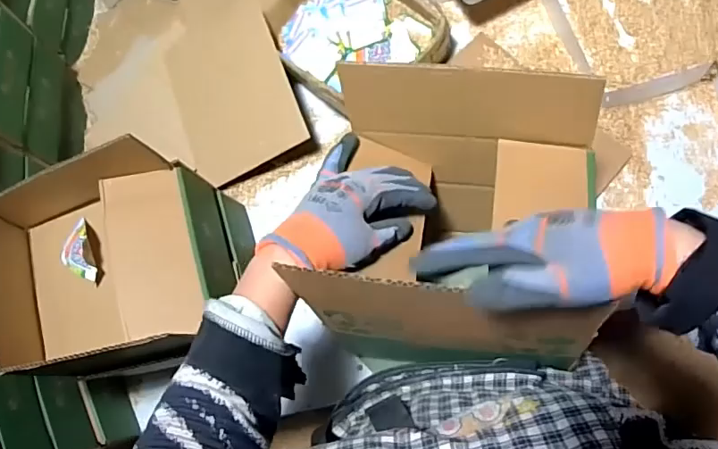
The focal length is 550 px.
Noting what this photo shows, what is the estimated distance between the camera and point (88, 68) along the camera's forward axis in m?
0.833

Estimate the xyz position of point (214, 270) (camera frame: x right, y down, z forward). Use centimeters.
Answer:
(-15.4, 5.2, 57.3)

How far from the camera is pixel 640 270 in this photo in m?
0.308

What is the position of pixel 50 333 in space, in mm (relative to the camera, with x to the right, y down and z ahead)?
(-364, 143, 568)

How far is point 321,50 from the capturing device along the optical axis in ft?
2.401

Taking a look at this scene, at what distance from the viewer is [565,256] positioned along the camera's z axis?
0.322 metres

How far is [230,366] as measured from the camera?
41.0cm

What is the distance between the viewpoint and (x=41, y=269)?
1.959ft

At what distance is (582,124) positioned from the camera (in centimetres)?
47.6

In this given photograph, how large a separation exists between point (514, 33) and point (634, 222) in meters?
0.490

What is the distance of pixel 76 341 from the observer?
550mm

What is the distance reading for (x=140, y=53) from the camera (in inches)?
31.30

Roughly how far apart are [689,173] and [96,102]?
0.907m

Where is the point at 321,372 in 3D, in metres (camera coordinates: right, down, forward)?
(-0.052, 0.193, 0.694)
